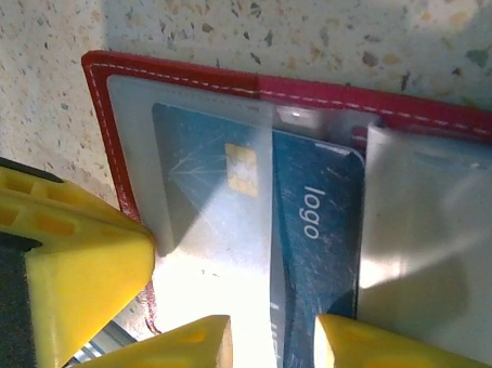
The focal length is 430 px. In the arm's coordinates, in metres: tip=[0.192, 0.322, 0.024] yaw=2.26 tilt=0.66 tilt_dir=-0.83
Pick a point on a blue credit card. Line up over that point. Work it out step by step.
Blue credit card: at (320, 174)
Where the gripper would land: (297, 310)
Error right in the picture ≈ 0.004 m
Error up in the picture ≈ 0.037 m
Picture right, in the arm's axes = (cos(yaw), sin(yaw)) = (cos(2.26), sin(2.26)) = (-0.636, 0.772)
Picture up, in the arm's axes = (-sin(yaw), cos(yaw)) = (-0.772, -0.636)
Move = error right · picture right + error up · picture up = 0.004 · (-0.636, 0.772) + 0.037 · (-0.772, -0.636) = (-0.031, -0.020) m
Goal = tip + move = (0.192, 0.322) + (-0.031, -0.020) = (0.161, 0.302) m
Length of the move = √((-0.031)² + (-0.020)²) = 0.037 m
Already lined up (within 0.02 m)? 0.037 ≥ 0.02, so no
